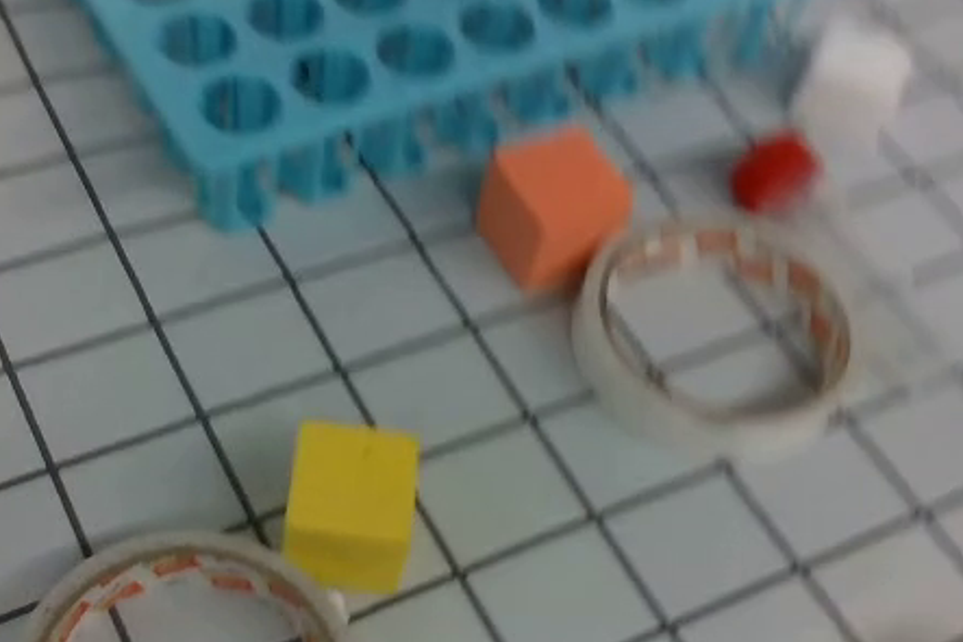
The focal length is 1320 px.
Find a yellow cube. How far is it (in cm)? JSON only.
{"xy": [351, 505], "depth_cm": 35.2}
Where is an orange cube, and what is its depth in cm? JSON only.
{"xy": [555, 194], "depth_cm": 42.7}
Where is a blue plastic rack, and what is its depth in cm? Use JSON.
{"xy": [390, 27], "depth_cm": 44.6}
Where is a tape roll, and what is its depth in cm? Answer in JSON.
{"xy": [240, 569], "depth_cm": 36.2}
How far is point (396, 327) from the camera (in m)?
0.43
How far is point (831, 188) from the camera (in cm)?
49.3
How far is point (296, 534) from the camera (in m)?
0.35
